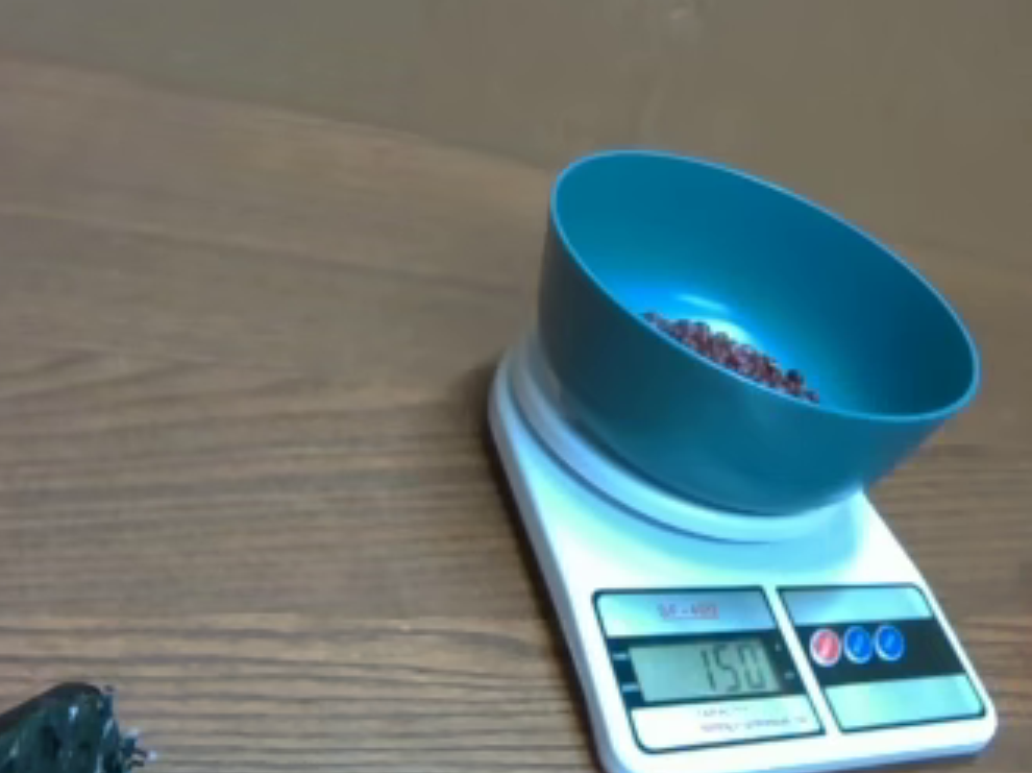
The blue bowl at (686, 242) width?
13.6 centimeters
distance camera the scale at (767, 658)
33.3 centimeters
what is distance of the display at (698, 668) to the camera
31.9 centimeters
